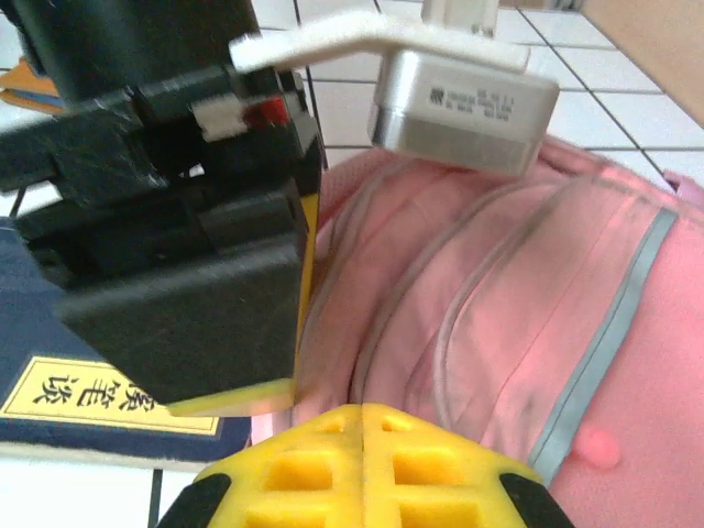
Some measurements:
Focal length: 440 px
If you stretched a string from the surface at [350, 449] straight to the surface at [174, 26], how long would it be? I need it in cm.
9.3 cm

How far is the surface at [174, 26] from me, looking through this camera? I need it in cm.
9.4 cm

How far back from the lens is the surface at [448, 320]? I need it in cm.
18.3 cm

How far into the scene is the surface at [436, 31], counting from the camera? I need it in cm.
9.8 cm

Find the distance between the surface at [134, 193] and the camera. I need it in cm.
8.3 cm

